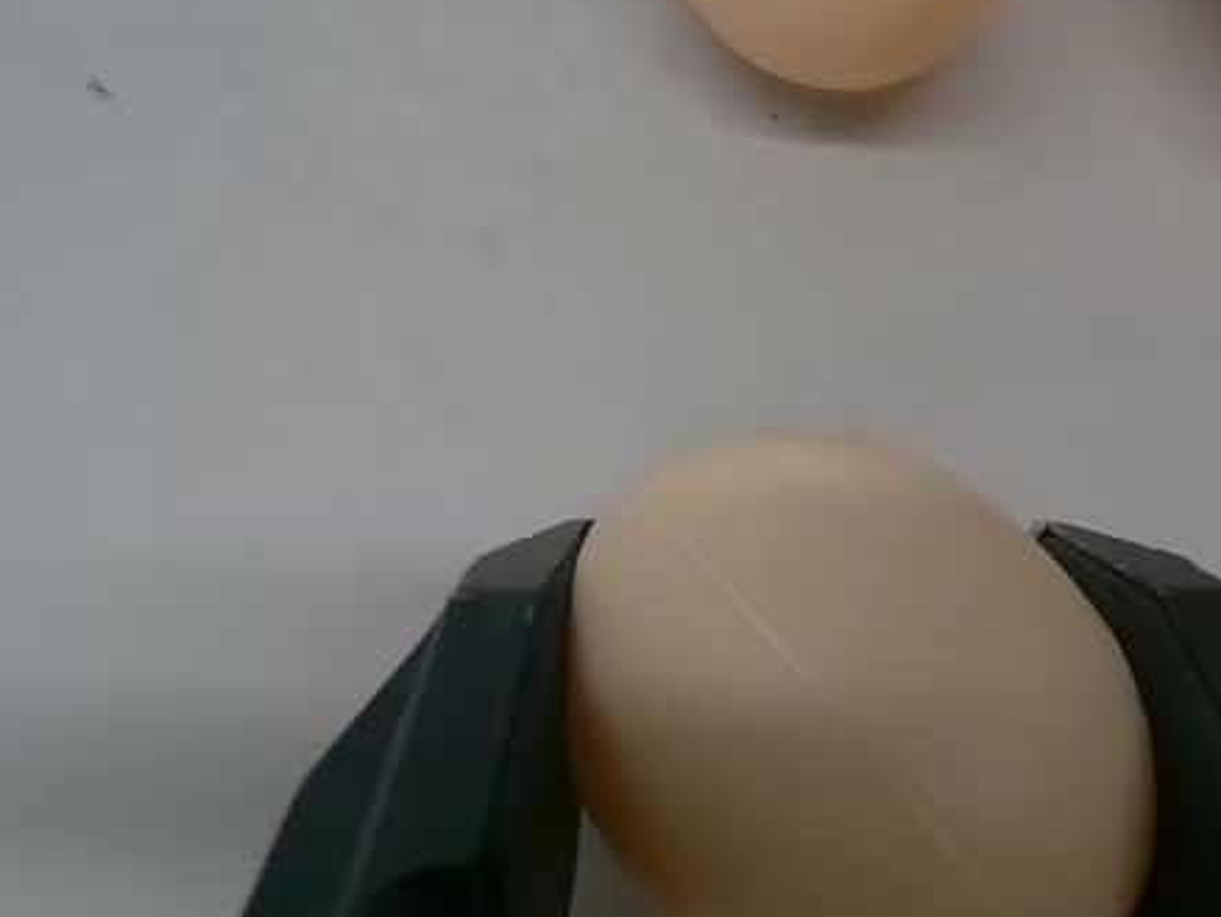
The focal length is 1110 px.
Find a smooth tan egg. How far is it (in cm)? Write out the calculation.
Position in the image: (857, 717)
Edges: (650, 895), (1066, 576)
Size in the image = sqrt((1066 - 650)^2 + (895 - 576)^2) = 524 px
Actual size: about 3.7 cm
Depth = focal length * actual size / size in the image = 1110 * 3.7 / 524 = 7.8 cm
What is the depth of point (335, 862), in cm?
6.1
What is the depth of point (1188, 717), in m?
0.072
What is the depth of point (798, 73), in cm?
12.3
